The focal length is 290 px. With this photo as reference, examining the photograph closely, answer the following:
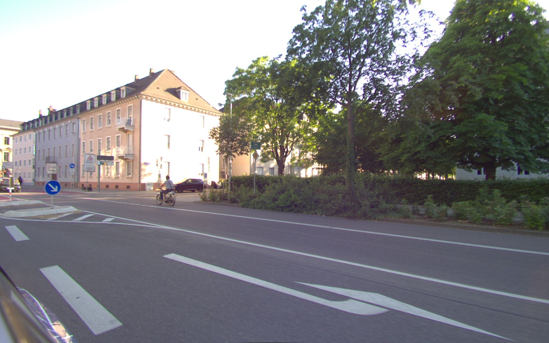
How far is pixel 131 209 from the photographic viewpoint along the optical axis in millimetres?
13942

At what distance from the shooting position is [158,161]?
35.8 metres

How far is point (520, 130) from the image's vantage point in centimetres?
1522

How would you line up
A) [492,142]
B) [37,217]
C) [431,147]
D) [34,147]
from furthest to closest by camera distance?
[34,147] > [431,147] > [492,142] > [37,217]

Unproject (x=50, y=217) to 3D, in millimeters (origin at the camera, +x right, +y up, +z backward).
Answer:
(-8502, -1746, -11018)

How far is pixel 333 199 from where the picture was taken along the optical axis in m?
13.1

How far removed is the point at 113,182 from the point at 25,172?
3985 cm

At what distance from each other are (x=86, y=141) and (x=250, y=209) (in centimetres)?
4035

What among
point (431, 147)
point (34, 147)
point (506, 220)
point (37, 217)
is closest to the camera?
point (506, 220)

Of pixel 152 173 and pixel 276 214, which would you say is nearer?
pixel 276 214

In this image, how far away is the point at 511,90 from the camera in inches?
586

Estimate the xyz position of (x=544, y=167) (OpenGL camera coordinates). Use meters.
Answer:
(14.58, 0.15, -15.15)

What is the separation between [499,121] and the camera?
13.4 metres

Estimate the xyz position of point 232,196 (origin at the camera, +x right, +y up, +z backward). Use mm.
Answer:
(-2182, -1450, -16569)

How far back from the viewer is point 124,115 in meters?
36.7

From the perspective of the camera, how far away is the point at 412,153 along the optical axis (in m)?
17.4

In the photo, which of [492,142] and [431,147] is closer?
[492,142]

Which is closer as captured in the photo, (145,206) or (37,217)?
(37,217)

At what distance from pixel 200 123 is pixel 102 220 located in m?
32.8

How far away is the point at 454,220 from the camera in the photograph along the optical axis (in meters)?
10.0

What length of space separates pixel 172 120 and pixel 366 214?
105 ft

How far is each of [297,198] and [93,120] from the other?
134 ft

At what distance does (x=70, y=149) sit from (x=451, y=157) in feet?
177
